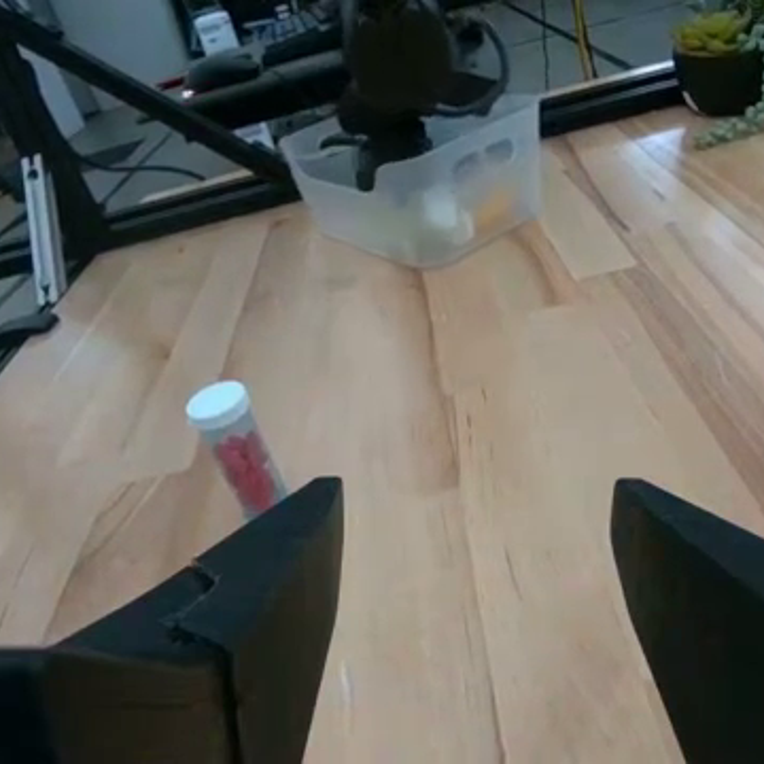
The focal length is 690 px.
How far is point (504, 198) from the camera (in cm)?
49.9
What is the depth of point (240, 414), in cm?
28.7
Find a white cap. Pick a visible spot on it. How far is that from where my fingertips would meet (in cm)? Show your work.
Where the fingertips would meet: pixel (488, 503), depth ≈ 10.9 cm
White cap: pixel (217, 406), depth ≈ 28.6 cm
Forward = object depth - fingertip depth = 28.6 - 10.9 = 17.7 cm
Right of the fingertips ≈ -9.6 cm
Down from the fingertips ≈ -1.0 cm
Distance = √(forward² + right² + down²) = √(17.7² + (-9.6)² + (-1.0)²) = 20.2 cm
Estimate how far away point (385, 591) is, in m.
0.265
